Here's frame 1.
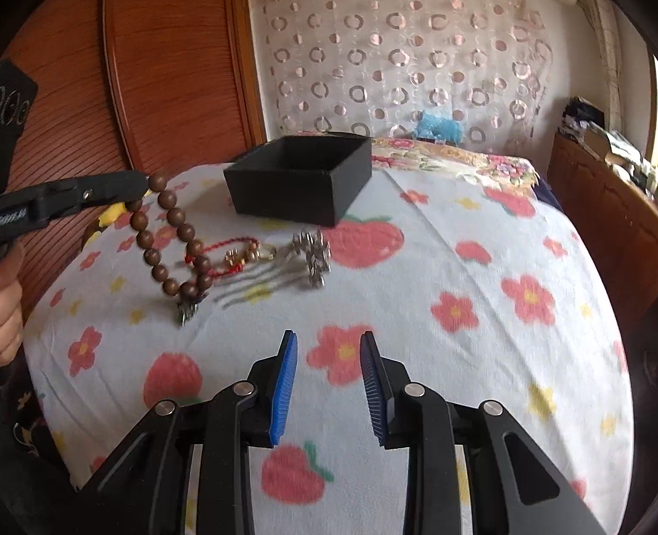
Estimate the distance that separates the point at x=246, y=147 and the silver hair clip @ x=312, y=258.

It comes to 1.330 meters.

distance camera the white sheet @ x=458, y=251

Around 0.211 meters.

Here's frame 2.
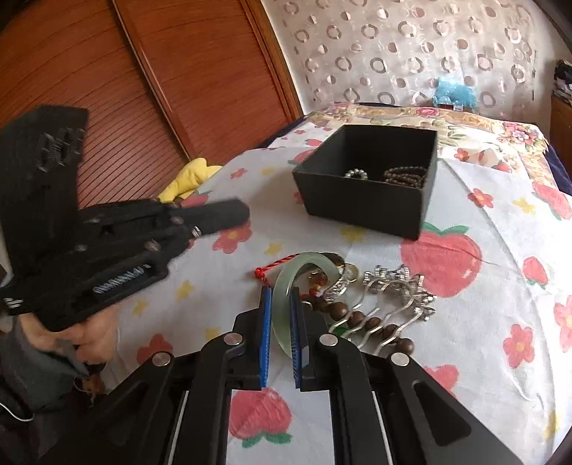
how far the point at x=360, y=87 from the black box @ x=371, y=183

Around 2.052 meters, point to point.

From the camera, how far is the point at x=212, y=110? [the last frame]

That's 0.891 meters.

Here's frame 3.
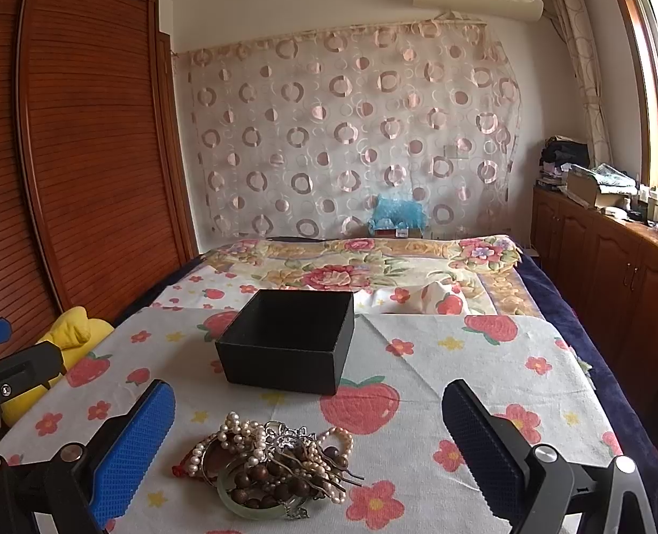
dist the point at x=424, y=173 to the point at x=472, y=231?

My estimate is 0.504 meters.

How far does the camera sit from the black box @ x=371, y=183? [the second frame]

Roughly 0.173 meters.

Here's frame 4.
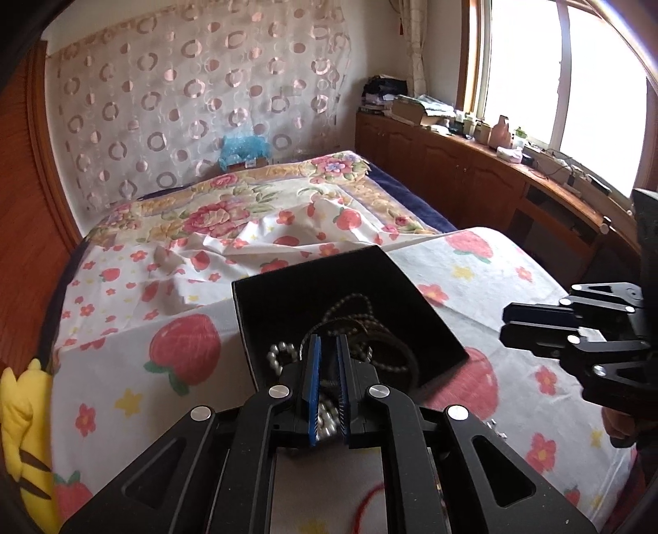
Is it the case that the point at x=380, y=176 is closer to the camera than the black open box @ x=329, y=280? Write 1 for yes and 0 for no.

0

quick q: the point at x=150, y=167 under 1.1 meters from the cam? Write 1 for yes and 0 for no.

0

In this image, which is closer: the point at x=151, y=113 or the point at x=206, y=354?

Closer: the point at x=206, y=354

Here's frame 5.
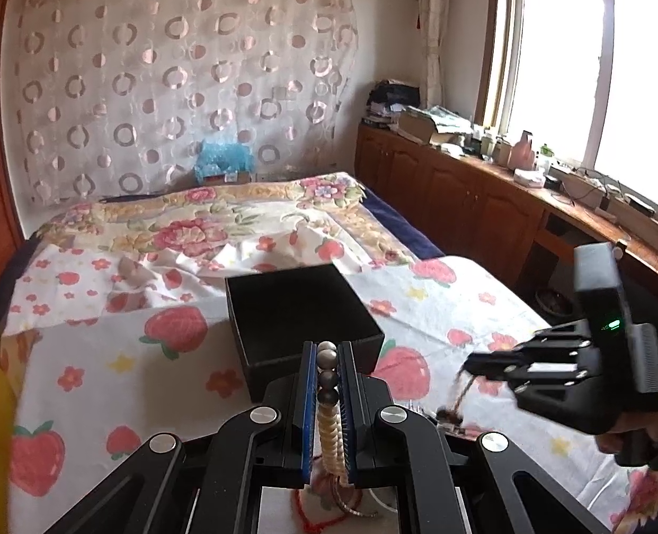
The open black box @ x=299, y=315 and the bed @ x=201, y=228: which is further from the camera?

It would be the bed.

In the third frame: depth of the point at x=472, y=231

I'd say 2.074 meters.

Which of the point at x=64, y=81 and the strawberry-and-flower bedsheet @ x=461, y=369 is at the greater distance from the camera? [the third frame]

The farther one is the point at x=64, y=81.

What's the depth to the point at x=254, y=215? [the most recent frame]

Around 1.226 meters.

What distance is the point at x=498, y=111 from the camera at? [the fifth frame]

Somewhere near 1.708 meters.

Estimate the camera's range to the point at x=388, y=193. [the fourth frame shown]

Close to 1.051 meters.

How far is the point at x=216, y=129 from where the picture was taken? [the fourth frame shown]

Looks like 1.459 meters.

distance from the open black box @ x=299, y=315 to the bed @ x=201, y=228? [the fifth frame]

0.870 meters or so.

